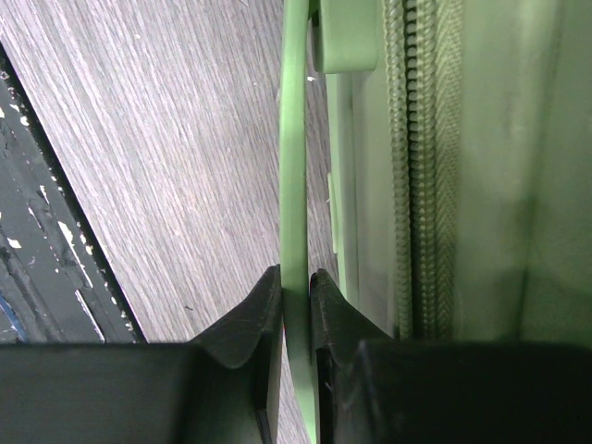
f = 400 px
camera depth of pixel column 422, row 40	0.078 m
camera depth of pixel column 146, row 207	0.208 m
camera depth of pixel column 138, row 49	0.178 m
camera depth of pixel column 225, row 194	0.207 m
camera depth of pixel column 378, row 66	0.098 m
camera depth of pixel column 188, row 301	0.232 m
